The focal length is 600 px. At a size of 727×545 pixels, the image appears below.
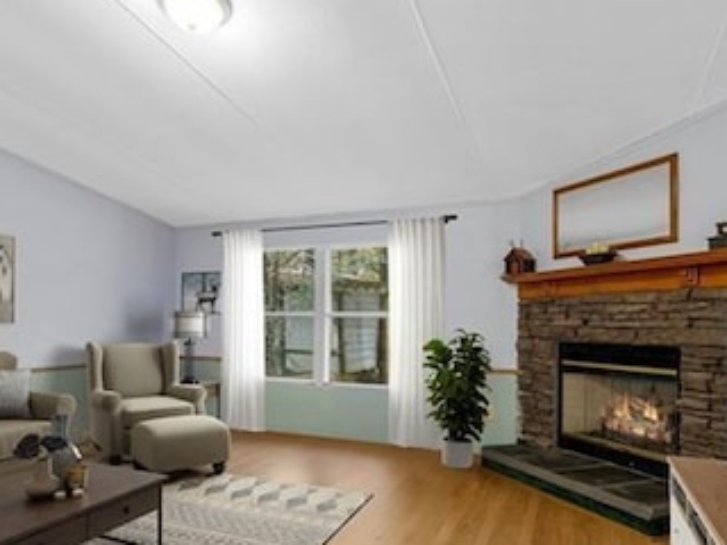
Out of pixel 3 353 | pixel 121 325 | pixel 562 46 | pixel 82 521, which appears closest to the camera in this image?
pixel 82 521

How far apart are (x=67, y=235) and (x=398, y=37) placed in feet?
11.9

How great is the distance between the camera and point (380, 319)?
18.6 feet

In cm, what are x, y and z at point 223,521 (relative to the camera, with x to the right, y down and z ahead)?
(-81, 143, 330)

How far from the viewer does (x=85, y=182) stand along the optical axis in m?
5.22

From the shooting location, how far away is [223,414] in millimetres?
5962

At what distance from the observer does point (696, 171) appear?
3.67 m

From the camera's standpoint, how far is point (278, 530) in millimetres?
3200

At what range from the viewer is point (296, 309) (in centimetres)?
599

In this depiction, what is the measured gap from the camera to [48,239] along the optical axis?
4926 mm

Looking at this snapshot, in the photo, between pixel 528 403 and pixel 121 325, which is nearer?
pixel 528 403

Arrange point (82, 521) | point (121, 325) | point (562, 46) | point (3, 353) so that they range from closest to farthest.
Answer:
point (82, 521), point (562, 46), point (3, 353), point (121, 325)

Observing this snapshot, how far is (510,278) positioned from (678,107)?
1.72 meters

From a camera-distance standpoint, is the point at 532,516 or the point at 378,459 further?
the point at 378,459

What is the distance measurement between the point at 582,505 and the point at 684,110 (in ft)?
7.64

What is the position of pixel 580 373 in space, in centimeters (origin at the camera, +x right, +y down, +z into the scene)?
(153, 74, 439)

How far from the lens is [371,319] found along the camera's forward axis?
18.7ft

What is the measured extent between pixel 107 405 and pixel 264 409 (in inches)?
69.3

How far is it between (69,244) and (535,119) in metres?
3.93

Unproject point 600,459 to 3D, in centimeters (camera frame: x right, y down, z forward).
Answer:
(160, 130, 416)

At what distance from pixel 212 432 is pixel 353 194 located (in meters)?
2.26

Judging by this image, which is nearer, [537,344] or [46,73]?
[46,73]

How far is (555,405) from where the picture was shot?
4507 mm
